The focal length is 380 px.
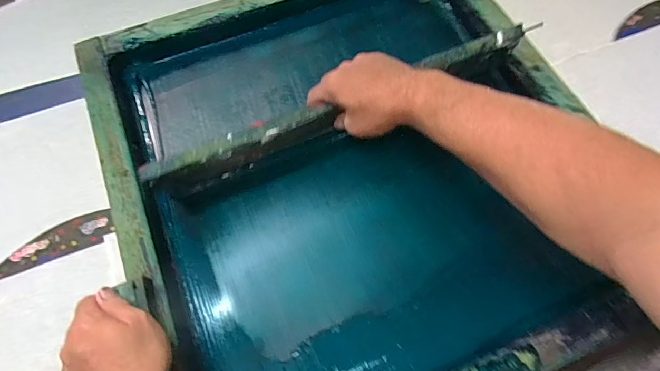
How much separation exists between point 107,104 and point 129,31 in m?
0.143

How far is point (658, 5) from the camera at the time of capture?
2.139 ft

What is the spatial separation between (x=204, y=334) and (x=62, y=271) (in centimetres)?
20.9

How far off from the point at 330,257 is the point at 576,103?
1.298 ft

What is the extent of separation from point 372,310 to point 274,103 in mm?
338

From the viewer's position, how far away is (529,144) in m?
0.306

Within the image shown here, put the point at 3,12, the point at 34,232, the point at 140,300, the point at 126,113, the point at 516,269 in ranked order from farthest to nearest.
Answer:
the point at 3,12, the point at 126,113, the point at 34,232, the point at 516,269, the point at 140,300

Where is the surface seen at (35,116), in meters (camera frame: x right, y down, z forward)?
(-0.453, -0.106, 0.584)

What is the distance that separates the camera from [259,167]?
20.43 inches

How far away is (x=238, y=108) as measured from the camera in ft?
1.919

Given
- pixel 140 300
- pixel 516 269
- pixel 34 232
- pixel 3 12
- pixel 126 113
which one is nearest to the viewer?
pixel 140 300

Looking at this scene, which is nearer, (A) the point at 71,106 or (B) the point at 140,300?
(B) the point at 140,300

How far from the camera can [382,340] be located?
1.458 feet

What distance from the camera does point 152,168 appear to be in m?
0.425

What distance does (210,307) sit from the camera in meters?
0.464

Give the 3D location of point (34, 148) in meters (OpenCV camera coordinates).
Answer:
(-0.437, -0.055, 0.561)

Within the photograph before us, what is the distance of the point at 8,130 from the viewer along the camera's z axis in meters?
0.578

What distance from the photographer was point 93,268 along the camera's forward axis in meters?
0.485

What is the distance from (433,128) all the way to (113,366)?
1.195ft

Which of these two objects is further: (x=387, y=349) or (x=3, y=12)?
(x=3, y=12)

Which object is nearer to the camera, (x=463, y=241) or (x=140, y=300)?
(x=140, y=300)

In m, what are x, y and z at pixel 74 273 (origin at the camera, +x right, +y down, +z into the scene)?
(-0.327, 0.112, 0.485)

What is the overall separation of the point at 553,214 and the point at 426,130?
0.137 metres
